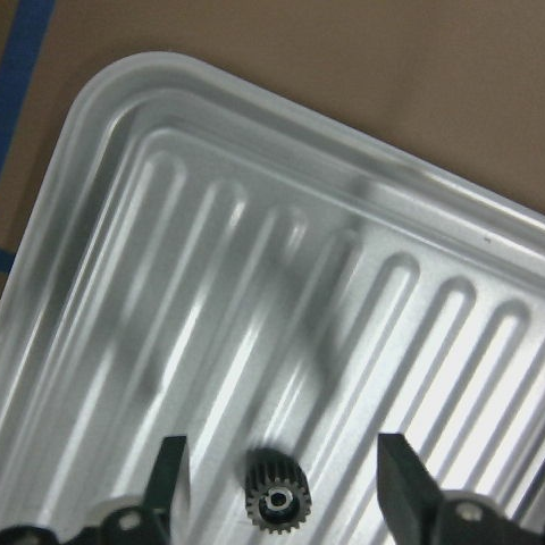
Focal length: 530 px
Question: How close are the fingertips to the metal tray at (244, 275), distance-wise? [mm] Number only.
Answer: 59

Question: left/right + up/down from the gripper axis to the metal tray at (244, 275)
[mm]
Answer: left 12 and up 56

